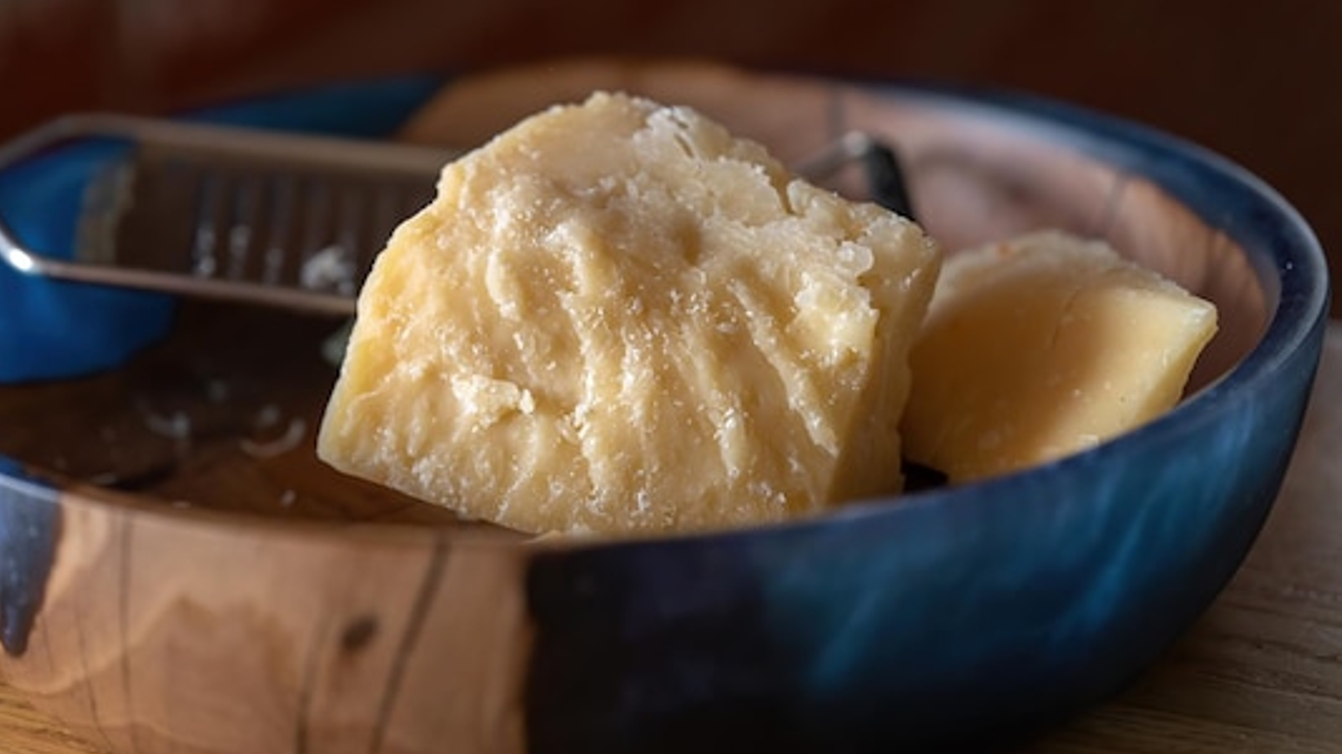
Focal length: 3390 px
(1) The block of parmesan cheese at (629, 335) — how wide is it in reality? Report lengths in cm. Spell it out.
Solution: Nine centimetres
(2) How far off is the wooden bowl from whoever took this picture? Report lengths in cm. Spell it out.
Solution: Forty-eight centimetres
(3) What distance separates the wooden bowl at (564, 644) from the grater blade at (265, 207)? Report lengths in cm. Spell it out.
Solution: Twenty-three centimetres
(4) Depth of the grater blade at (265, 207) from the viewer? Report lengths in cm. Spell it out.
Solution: Sixty-nine centimetres
